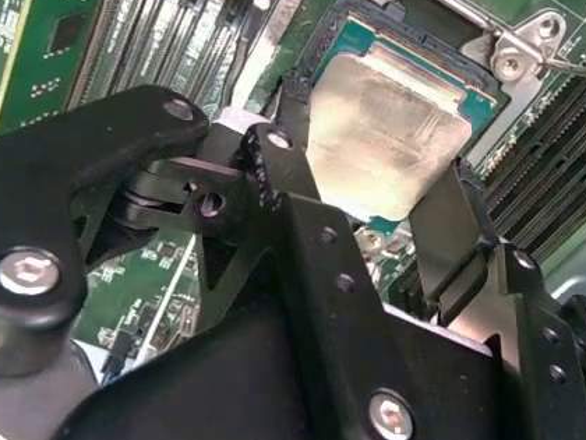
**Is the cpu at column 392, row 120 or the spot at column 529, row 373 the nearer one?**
the spot at column 529, row 373

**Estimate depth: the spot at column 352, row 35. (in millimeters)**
134 millimeters

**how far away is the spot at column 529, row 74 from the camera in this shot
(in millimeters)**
146 millimeters

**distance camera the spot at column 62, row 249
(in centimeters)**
6.8 centimeters

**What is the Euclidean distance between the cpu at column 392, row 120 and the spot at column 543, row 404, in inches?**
3.2 inches

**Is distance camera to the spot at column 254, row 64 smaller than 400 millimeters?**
yes

